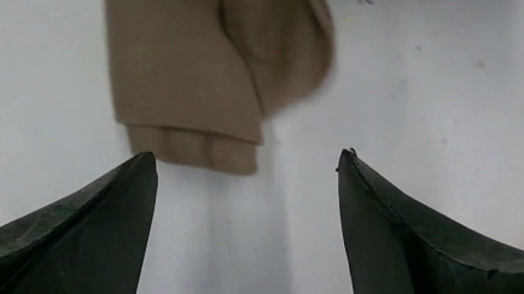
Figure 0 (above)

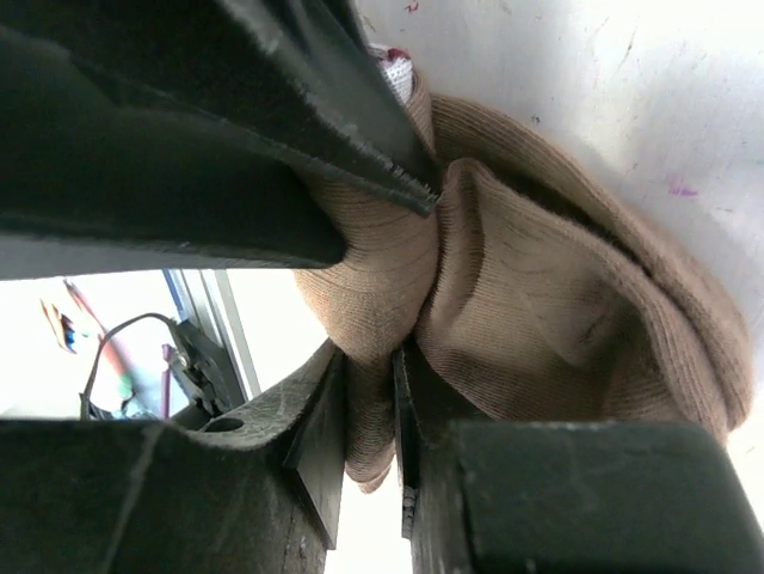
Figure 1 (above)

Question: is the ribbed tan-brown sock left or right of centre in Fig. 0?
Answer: left

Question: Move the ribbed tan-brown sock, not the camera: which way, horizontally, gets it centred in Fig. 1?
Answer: left

